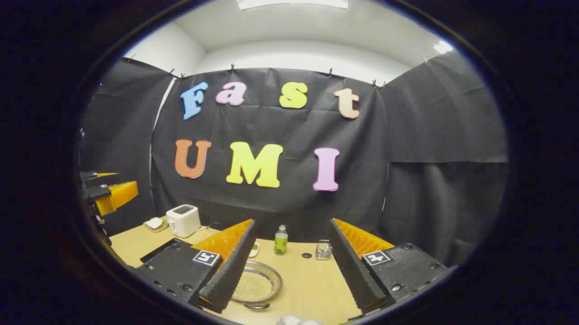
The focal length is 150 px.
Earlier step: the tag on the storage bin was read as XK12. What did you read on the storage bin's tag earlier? It read XK12.
Are the camera and the dark disc at (306, 255) less than 850mm apart? Yes
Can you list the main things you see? I see a light wooden table with a white appliance, a small bottle, a round metallic dish and a small dark disc, plus orange and black gripper fingers and colourful letters on a black curtain.
Find the distance between the surface at (258, 197) and the camera. Give it in mm. Digits only. 907
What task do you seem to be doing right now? I seem to be getting ready to handle items on a tabletop, though nothing in view shows exactly which task it is.
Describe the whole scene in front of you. A wide fisheye view shows a light-coloured table with a few household items on it, and two orange and black gripper fingers reaching in from the bottom. Black curtains hang behind the table, decorated with large colourful letters. The walls and ceiling above are white, with bright lights overhead.
